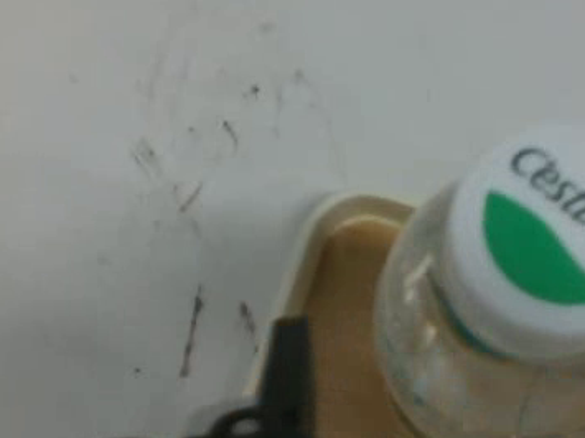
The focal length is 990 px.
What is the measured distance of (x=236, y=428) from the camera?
0.137 metres

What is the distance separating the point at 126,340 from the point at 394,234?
0.305 feet

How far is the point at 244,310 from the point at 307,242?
3.2 centimetres

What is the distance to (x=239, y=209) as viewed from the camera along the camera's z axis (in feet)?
1.091

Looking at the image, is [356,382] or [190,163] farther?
[190,163]

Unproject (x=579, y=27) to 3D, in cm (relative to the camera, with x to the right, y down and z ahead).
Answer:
(9.8, -6.6, 33.7)

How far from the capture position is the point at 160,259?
331 millimetres

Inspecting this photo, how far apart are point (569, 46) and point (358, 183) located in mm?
87

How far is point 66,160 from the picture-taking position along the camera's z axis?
342mm

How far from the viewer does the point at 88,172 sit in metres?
0.340

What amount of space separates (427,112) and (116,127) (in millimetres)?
106

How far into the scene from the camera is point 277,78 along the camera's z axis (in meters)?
0.342

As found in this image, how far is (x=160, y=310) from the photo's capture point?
0.327 m

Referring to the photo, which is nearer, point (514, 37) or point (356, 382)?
point (356, 382)

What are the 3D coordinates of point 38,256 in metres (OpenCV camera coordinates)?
(-0.083, 0.012, 0.335)

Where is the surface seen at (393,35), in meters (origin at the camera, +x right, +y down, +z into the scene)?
(0.035, -0.063, 0.342)

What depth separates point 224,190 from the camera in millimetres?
334

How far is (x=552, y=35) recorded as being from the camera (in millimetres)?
337

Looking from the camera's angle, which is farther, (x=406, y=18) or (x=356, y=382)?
(x=406, y=18)

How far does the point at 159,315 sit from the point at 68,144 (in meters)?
0.067

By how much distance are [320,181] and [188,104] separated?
0.173 ft
